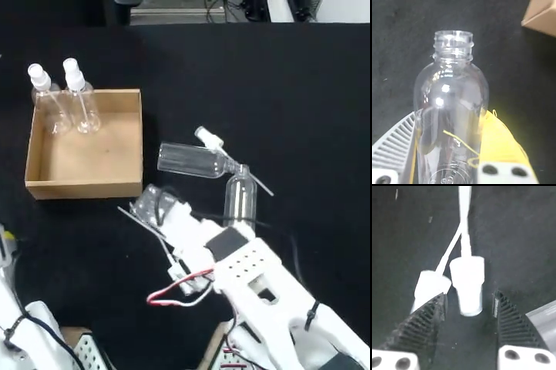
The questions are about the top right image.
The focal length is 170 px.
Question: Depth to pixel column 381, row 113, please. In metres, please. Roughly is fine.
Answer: Depth: 0.18 m.

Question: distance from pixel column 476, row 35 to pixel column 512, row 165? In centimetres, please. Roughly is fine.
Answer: I'd say 12 cm.

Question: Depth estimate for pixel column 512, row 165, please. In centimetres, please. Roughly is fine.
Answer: Looks like 8 cm.

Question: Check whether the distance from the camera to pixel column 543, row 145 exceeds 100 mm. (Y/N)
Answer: Y

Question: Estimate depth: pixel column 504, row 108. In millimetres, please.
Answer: About 170 mm.

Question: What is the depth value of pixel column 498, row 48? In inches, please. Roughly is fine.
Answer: I'd say 6 in.

